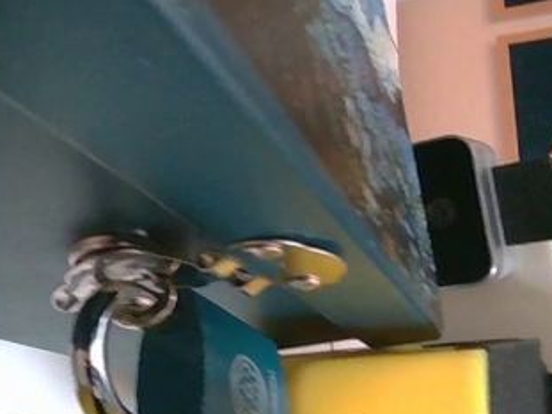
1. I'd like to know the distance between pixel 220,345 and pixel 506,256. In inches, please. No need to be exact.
5 in
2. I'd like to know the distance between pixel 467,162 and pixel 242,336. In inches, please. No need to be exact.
5 in
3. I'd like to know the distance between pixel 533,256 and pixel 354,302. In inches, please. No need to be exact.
4 in
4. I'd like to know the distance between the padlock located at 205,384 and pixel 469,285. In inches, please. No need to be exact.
5 in
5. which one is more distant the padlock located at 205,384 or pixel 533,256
Pixel 533,256
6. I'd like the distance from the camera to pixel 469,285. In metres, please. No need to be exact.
0.20 m
